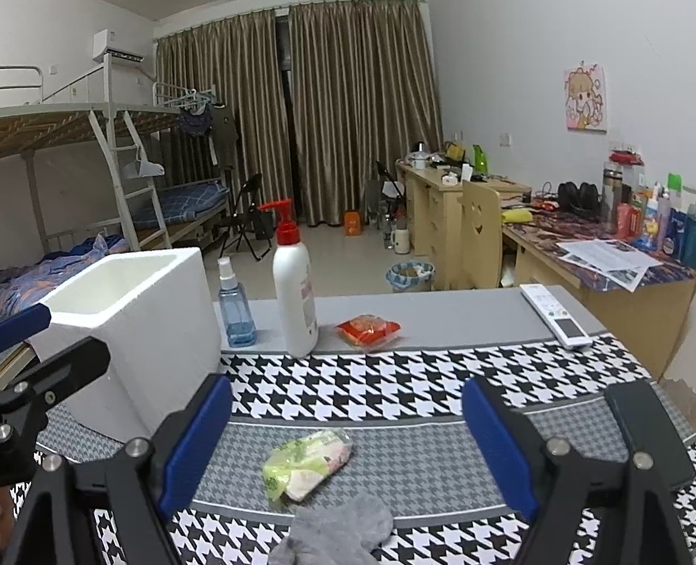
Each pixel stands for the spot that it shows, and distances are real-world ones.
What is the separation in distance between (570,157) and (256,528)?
1747 mm

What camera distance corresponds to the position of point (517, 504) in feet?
0.206

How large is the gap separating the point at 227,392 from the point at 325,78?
3897 mm

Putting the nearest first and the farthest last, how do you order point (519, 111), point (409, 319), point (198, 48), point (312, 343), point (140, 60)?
1. point (312, 343)
2. point (409, 319)
3. point (519, 111)
4. point (140, 60)
5. point (198, 48)

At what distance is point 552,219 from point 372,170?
2.904 m

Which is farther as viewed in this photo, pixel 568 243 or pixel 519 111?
pixel 519 111

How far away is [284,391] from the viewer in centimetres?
37.0

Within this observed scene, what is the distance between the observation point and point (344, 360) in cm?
41.9

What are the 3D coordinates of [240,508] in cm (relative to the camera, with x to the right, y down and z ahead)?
(-9.2, 19.3, 22.8)

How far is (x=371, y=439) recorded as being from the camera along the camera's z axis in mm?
299

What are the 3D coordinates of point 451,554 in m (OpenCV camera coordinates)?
(0.078, 0.203, 0.179)

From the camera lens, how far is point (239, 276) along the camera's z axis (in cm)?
269.1

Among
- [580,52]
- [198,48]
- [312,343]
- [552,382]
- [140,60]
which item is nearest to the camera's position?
[552,382]

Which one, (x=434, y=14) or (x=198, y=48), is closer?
(x=434, y=14)

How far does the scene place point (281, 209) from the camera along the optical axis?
1.230 feet

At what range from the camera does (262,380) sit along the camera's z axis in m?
0.389

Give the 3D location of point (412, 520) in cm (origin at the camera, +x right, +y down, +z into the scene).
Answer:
(5.2, 18.9, 21.4)

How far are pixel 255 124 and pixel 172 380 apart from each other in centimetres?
378.7

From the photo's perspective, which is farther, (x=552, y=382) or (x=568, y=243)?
(x=568, y=243)

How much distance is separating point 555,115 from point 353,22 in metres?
2.845

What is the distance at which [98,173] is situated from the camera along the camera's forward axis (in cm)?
244.2

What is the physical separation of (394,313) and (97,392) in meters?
0.424

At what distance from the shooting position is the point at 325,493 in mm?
245
